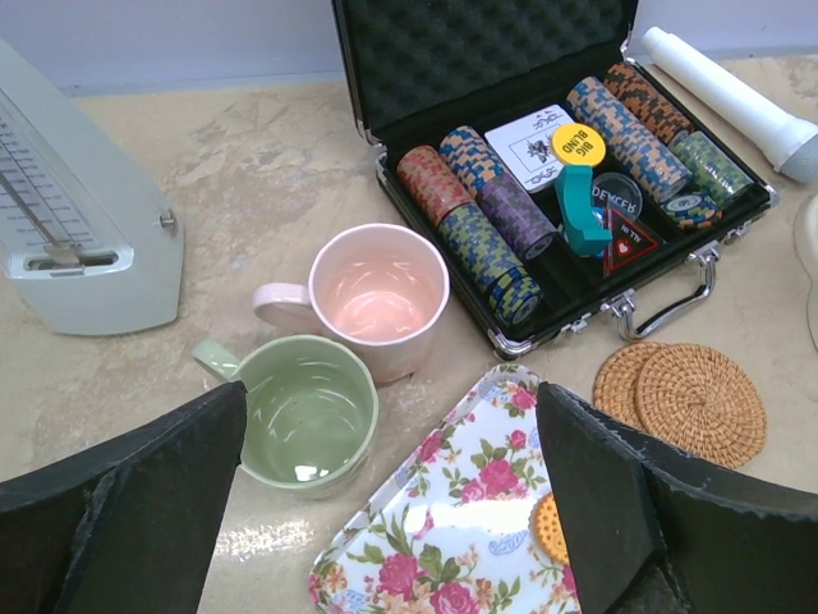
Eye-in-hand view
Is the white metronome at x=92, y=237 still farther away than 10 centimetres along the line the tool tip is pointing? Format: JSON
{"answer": true}
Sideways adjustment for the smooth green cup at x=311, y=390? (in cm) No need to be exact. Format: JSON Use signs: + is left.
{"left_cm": 7}
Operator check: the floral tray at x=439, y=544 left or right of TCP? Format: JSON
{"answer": "right"}
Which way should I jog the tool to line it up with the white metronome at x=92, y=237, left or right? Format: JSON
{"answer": "left"}
